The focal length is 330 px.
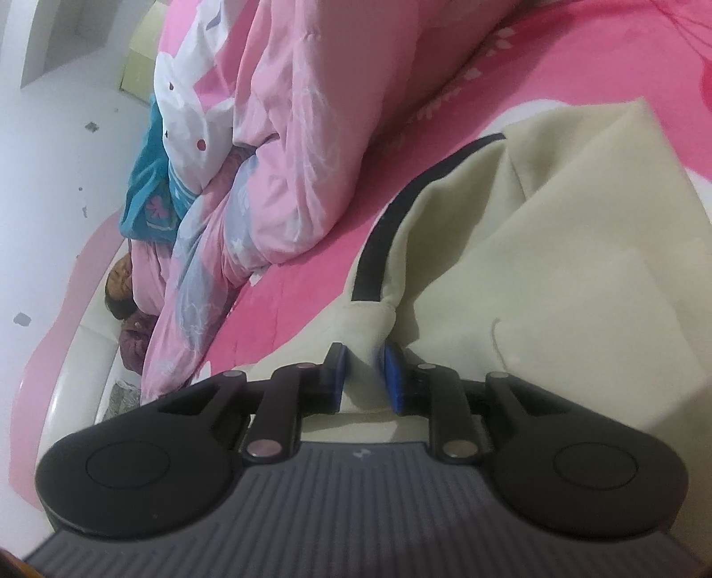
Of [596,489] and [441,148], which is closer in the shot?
[596,489]

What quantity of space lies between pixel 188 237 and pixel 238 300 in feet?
0.633

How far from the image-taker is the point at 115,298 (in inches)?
34.82

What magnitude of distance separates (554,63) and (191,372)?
73.8cm

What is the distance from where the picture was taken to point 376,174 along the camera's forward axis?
0.988ft

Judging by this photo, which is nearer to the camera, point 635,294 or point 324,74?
point 635,294

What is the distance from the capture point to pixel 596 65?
135 millimetres

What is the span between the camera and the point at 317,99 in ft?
0.676

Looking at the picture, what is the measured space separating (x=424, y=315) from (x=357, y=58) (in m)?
0.170

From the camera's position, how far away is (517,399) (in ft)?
0.247

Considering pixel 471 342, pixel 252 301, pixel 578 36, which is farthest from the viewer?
pixel 252 301

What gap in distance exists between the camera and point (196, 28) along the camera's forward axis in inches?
13.96

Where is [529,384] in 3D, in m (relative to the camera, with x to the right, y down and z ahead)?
(0.045, 0.029, 0.078)

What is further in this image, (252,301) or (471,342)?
(252,301)

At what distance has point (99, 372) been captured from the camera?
2.935ft

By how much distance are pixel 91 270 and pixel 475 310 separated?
149.6 centimetres

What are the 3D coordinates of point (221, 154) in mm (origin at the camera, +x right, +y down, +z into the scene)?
(-244, -212, 518)

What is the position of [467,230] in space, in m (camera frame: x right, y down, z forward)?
(0.048, -0.021, 0.146)

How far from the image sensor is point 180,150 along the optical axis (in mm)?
498

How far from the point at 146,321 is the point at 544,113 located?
1123 millimetres

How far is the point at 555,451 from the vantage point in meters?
0.050

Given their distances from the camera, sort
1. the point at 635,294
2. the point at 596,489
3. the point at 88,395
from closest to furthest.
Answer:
the point at 596,489 < the point at 635,294 < the point at 88,395

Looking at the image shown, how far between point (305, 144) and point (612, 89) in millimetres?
222
